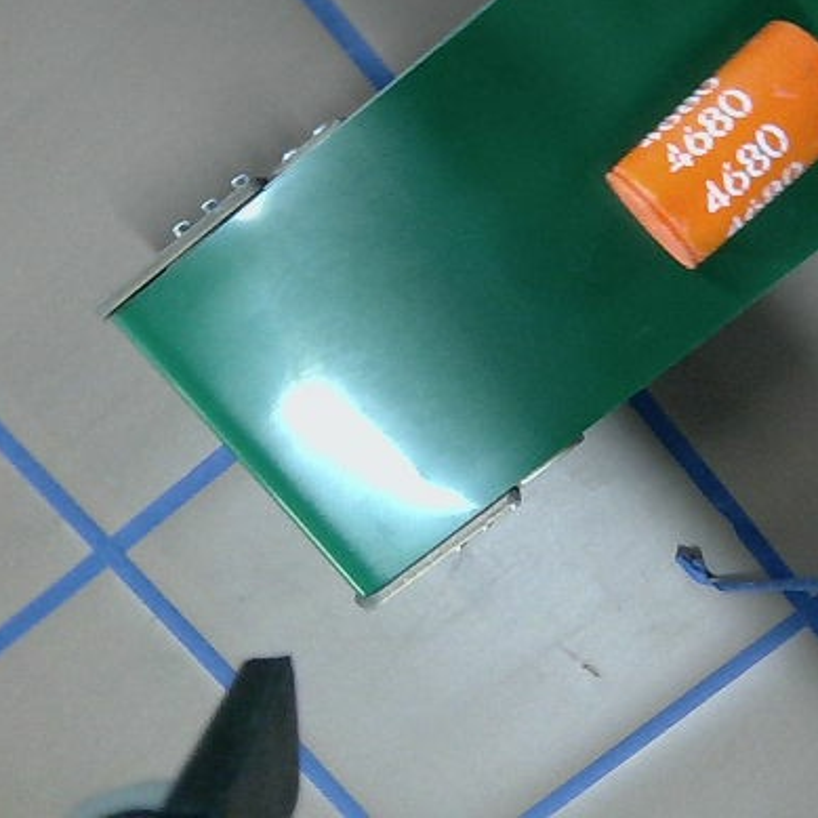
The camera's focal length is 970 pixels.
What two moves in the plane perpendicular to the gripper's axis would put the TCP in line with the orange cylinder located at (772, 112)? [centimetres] right by 7.5cm and up by 11.0cm
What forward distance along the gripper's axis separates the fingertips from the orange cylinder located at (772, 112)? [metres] ~0.191m
